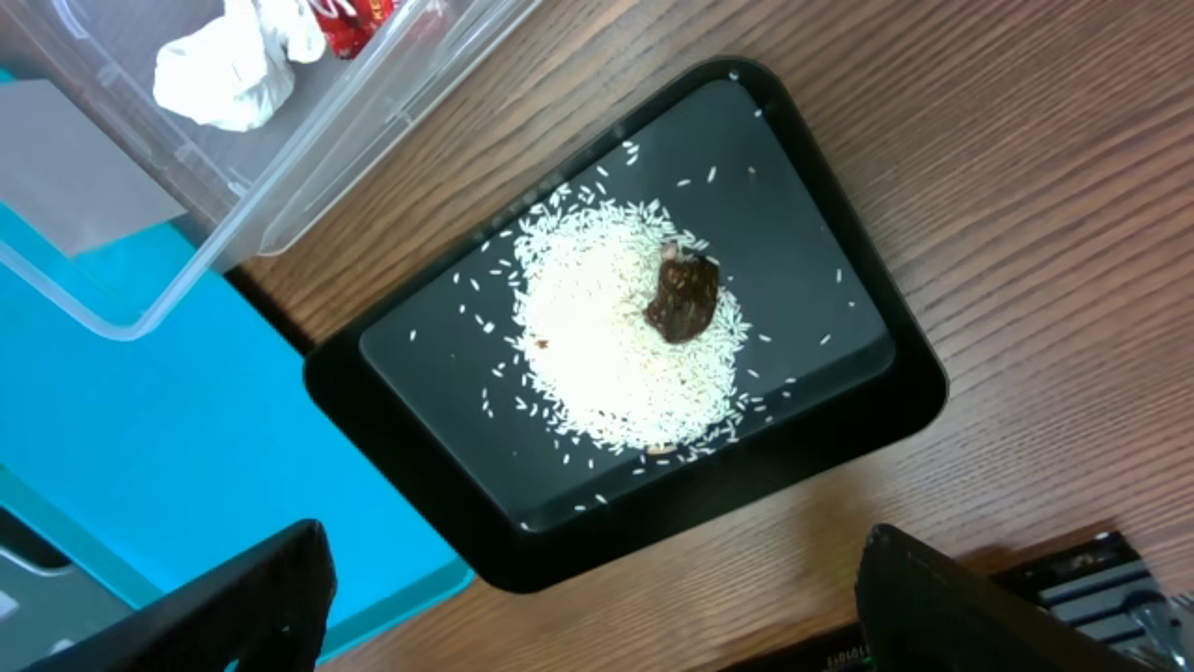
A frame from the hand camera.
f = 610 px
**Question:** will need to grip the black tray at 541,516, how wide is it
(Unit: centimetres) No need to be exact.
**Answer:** 19 cm

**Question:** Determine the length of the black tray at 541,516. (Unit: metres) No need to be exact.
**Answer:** 0.27 m

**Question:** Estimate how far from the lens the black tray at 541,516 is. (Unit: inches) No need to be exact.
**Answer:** 15 in

